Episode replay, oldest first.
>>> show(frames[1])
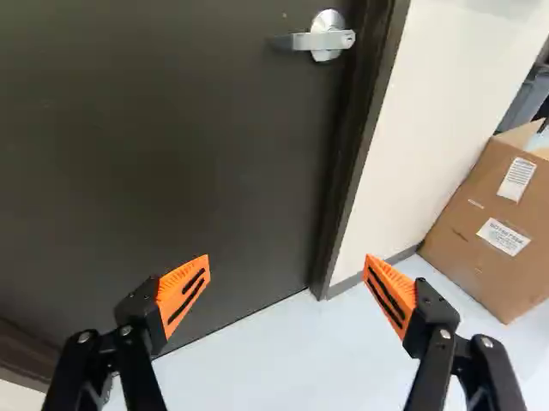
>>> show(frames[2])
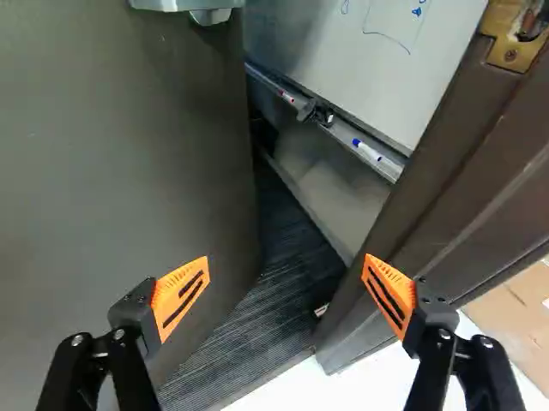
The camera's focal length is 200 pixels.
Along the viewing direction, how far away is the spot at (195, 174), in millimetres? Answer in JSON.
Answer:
{"answer_mm": 423}
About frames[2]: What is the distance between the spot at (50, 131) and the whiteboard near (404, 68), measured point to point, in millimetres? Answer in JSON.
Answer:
{"answer_mm": 666}
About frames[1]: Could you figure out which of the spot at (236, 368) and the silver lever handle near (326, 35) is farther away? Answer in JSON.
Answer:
{"answer": "spot at (236, 368)"}
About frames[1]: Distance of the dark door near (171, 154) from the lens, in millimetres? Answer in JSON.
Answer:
{"answer_mm": 397}
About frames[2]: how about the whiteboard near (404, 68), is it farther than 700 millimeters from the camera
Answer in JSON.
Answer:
{"answer": false}
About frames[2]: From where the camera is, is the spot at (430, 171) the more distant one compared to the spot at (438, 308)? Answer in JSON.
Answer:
{"answer": true}
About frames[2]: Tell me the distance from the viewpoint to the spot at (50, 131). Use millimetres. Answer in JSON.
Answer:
{"answer_mm": 228}
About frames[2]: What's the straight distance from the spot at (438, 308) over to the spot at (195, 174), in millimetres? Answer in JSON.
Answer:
{"answer_mm": 431}
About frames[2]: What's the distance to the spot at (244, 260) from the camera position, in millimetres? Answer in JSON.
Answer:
{"answer_mm": 800}
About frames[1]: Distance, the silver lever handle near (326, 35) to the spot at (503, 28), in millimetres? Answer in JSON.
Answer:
{"answer_mm": 509}
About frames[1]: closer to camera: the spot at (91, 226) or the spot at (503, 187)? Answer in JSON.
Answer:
{"answer": "spot at (91, 226)"}
